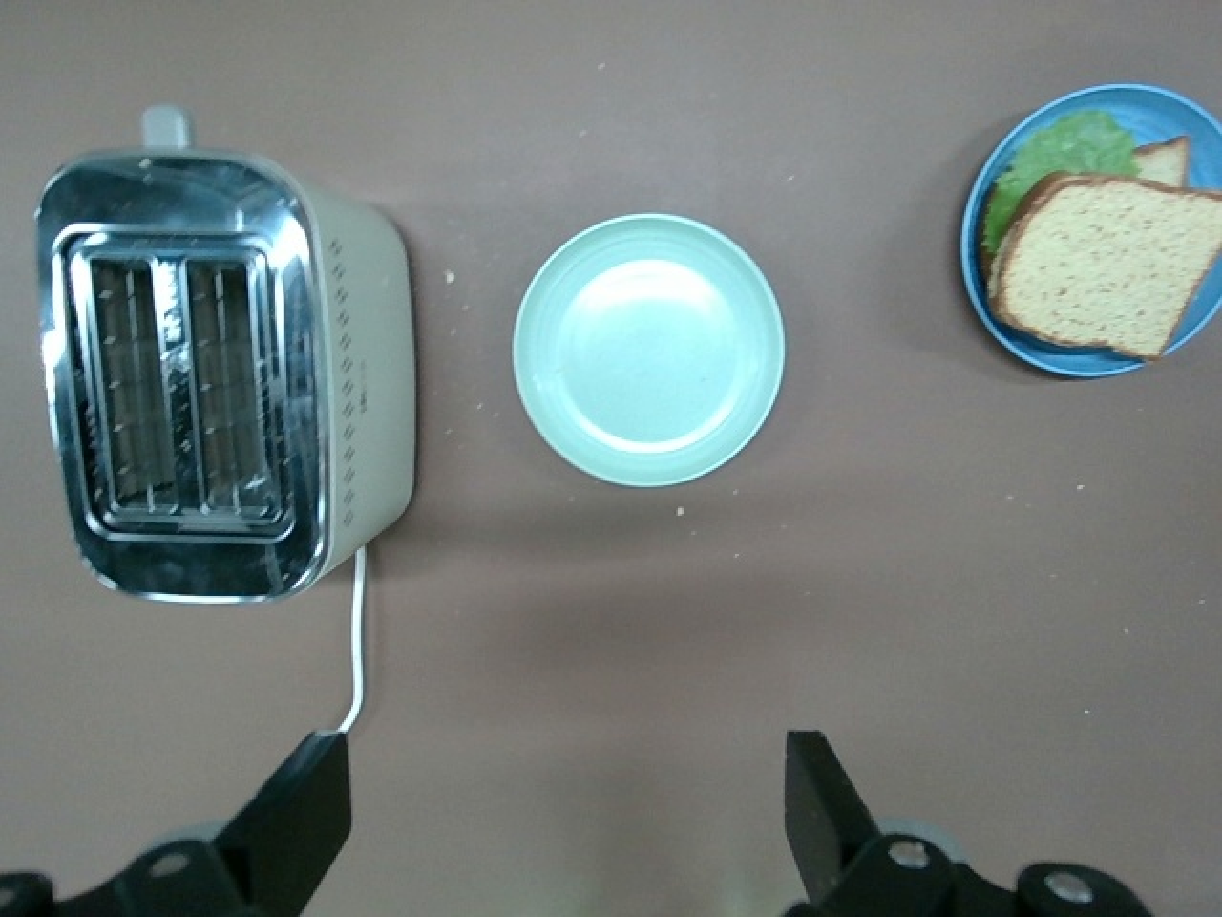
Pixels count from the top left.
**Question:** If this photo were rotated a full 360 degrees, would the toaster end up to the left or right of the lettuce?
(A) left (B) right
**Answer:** A

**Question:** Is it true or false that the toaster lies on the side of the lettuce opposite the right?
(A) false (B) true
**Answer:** B

